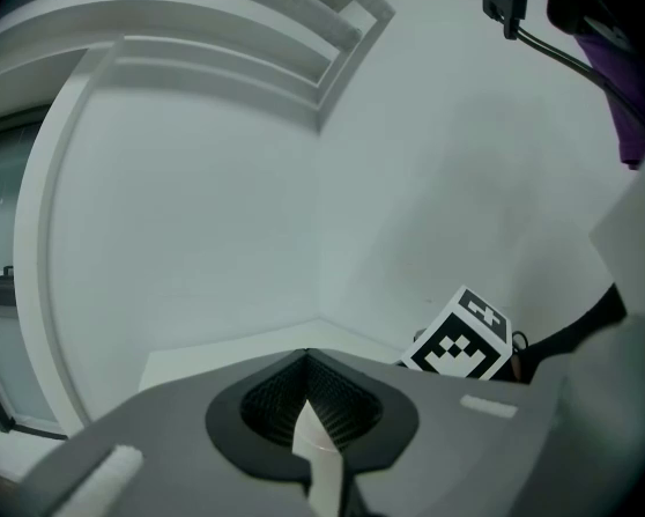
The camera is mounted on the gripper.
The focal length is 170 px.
1. How far is point x=176, y=245 from where the picture was taken?
38.9 cm
2. Need to know if point x=429, y=146 is further from the camera than point x=332, y=156.
no
3. depth check: point x=402, y=152 vs point x=334, y=244, which is farther
point x=334, y=244
4. From where the camera stands, is point x=191, y=338 or point x=325, y=312 closer?
point x=191, y=338
